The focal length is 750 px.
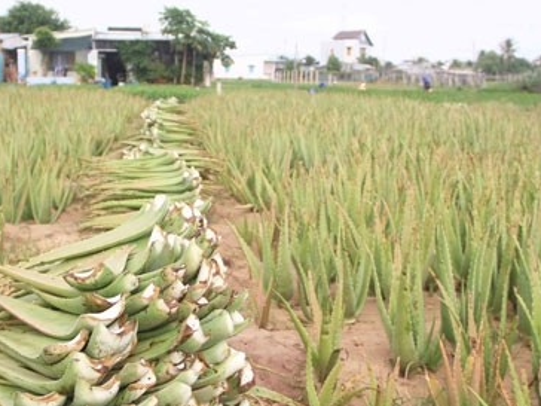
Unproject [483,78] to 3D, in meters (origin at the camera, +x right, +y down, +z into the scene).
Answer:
(16.88, -9.88, 61.09)

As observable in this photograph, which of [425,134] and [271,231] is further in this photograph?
[425,134]

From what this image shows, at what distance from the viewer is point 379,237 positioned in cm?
262

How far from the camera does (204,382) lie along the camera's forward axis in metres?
1.48

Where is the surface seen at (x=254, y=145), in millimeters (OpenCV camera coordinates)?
(-115, -418, 5468)

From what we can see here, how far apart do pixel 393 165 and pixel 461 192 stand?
2.74 ft

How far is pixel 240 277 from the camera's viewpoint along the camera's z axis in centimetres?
339

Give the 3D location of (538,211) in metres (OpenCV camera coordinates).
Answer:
(0.95, 0.03, 2.73)

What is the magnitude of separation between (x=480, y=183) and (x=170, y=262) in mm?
2186

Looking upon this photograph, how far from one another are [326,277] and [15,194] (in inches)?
86.6

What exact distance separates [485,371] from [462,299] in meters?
0.43

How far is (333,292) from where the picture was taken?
3.02 m

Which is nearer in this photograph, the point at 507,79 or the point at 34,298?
the point at 34,298

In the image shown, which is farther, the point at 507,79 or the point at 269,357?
the point at 507,79

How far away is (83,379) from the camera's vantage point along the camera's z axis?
4.12 ft

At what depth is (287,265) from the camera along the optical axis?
9.41ft

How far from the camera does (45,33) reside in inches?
1569

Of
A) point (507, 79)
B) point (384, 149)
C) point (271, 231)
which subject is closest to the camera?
point (271, 231)

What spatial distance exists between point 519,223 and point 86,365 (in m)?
1.85

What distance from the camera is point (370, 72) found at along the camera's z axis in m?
62.9

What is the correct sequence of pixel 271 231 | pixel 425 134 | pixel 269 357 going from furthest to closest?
pixel 425 134 → pixel 271 231 → pixel 269 357

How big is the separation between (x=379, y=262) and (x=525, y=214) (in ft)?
1.75

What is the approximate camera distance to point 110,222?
357 cm
